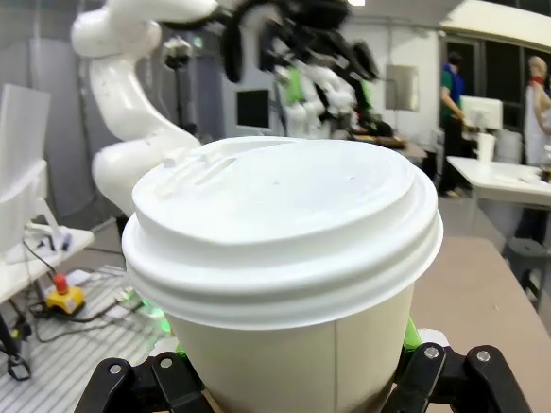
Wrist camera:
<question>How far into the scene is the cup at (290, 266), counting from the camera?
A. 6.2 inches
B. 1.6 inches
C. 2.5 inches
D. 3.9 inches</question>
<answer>C. 2.5 inches</answer>
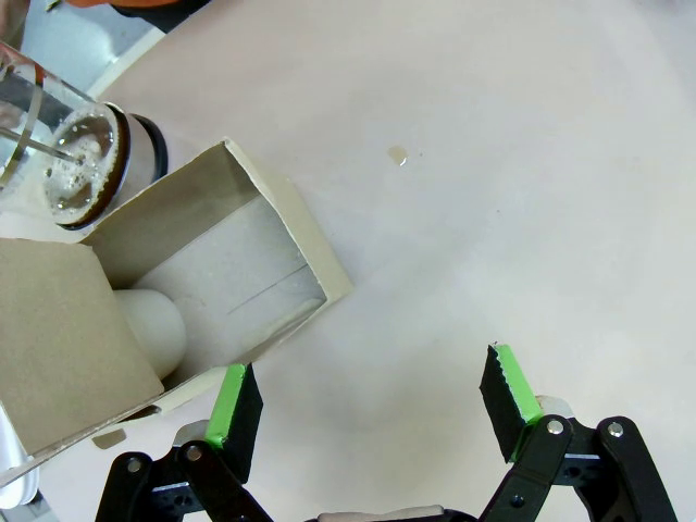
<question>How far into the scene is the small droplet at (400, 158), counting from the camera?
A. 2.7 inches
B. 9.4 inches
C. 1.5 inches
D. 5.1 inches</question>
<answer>B. 9.4 inches</answer>
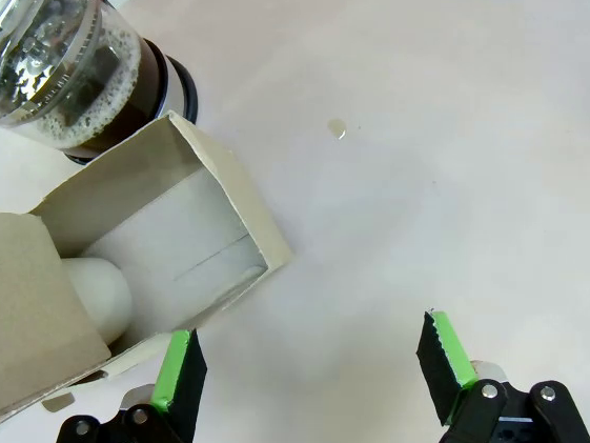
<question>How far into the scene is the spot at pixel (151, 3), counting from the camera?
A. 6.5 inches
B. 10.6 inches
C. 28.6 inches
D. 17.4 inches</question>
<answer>B. 10.6 inches</answer>
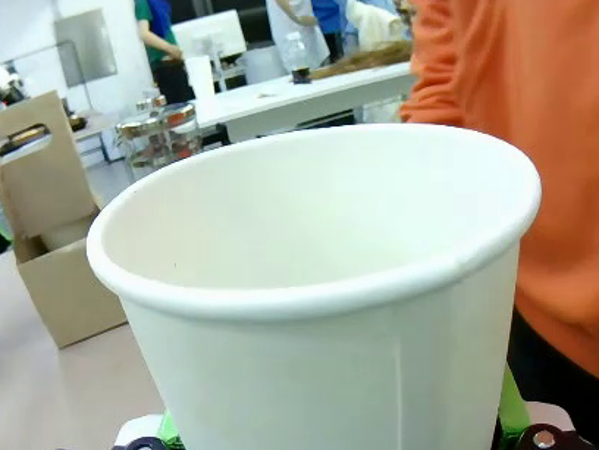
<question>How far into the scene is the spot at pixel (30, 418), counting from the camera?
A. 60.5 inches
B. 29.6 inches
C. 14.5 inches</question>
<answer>C. 14.5 inches</answer>
